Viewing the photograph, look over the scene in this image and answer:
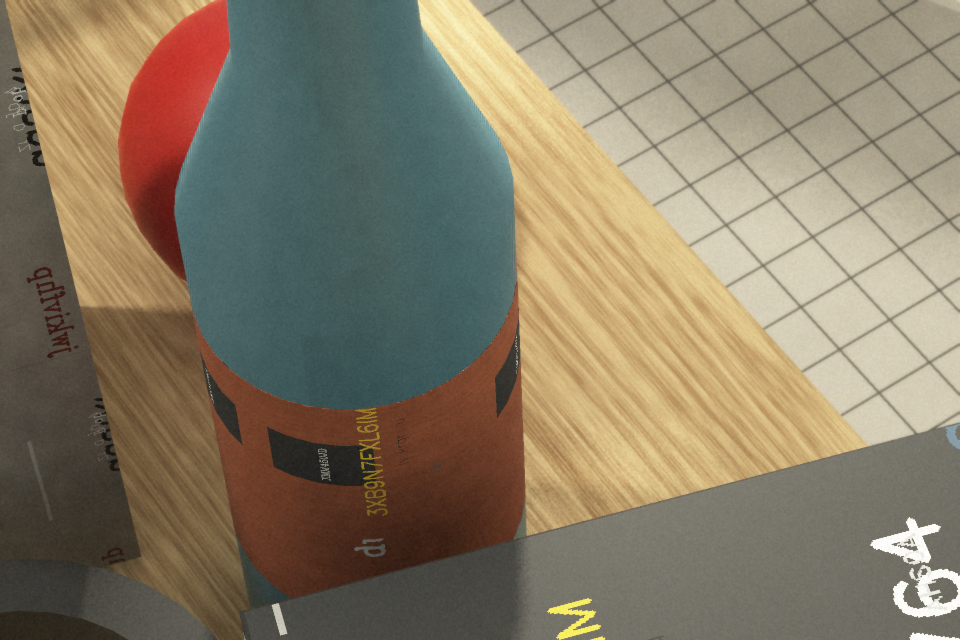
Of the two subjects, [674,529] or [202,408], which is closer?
[674,529]

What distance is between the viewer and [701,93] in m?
1.833

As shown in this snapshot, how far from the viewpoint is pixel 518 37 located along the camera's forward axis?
186.4 centimetres

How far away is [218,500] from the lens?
2.129 ft

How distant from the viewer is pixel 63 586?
0.582m

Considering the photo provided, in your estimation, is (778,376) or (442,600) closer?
(442,600)

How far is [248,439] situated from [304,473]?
1.2 cm

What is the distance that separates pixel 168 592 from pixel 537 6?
1273 millimetres

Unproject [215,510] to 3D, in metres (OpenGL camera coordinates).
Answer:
(-0.058, -0.042, -0.648)

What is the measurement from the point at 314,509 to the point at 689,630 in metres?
0.078

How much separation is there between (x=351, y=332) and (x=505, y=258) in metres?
0.034

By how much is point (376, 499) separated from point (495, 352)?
1.48 inches

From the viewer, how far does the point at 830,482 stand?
0.537m

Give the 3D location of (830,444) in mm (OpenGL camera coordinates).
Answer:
(77, -27, -652)

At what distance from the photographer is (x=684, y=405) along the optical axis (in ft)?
2.164

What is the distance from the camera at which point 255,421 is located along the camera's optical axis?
1.764 feet

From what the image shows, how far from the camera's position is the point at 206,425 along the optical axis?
66.0 cm

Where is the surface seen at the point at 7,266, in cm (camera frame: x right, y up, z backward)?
(-8.7, 1.0, -54.8)

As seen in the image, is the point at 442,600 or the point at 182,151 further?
the point at 182,151

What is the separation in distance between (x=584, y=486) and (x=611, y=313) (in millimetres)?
47

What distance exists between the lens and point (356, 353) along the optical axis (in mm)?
510

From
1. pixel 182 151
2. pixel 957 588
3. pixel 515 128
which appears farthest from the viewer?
pixel 515 128

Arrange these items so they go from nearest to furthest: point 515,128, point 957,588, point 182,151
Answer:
point 957,588, point 182,151, point 515,128
